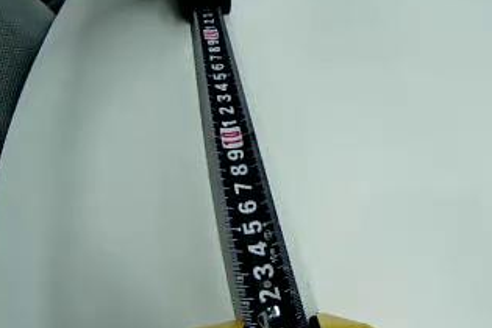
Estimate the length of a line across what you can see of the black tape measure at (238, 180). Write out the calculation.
Physical span ≈ 2.6 cm
Edges: (212, 188), (265, 173)
Span in the image = √((265 - 212)² + (188 - 173)²) = 55 px
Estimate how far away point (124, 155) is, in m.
0.18
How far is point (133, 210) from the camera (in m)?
0.16
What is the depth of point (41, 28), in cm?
29.9
